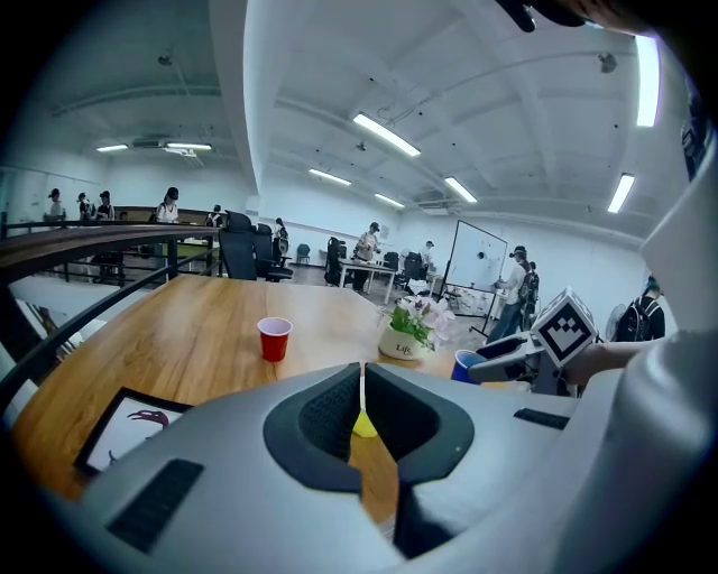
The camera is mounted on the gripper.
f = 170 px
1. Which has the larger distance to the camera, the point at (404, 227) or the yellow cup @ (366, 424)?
the point at (404, 227)
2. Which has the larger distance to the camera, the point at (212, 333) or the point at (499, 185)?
the point at (499, 185)
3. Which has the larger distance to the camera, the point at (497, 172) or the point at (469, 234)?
the point at (497, 172)
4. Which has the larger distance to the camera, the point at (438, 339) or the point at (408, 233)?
the point at (408, 233)
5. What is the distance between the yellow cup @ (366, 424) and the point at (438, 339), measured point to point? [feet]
around 0.8 ft
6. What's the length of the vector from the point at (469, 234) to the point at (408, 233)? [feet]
around 13.9 ft
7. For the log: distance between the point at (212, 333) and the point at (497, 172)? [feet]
around 17.7 ft
